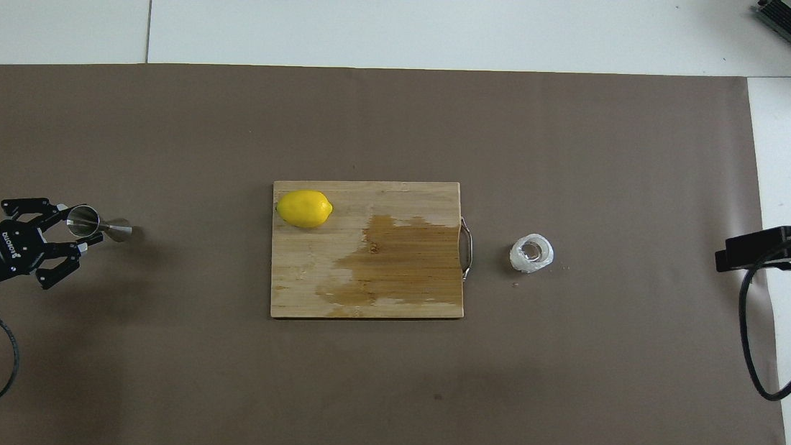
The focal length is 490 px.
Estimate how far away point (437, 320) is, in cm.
86.3
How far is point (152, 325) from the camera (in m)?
0.856
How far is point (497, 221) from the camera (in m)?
0.895
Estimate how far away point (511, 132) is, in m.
0.924
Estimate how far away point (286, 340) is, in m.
0.860
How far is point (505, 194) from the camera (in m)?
0.898
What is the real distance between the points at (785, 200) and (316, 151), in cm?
86.3
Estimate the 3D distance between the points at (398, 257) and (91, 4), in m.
0.761
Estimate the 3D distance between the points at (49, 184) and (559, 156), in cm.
93.2
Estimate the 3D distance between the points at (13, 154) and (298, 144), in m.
0.517
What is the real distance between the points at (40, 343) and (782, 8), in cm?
147.1
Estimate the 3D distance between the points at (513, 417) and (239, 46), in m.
0.843
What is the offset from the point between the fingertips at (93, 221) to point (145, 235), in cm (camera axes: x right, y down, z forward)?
2.9, 1.5, 12.2
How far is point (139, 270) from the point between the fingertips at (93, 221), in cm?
13.8
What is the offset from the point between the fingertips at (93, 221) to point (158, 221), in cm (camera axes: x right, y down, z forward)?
4.9, -1.1, 13.1
